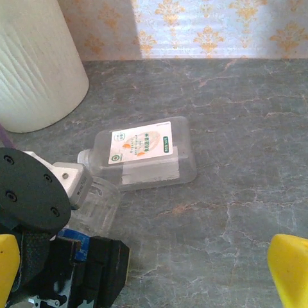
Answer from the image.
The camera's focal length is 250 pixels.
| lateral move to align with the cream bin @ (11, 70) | Left by 21.3 cm |
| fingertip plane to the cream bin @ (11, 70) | 35.4 cm |
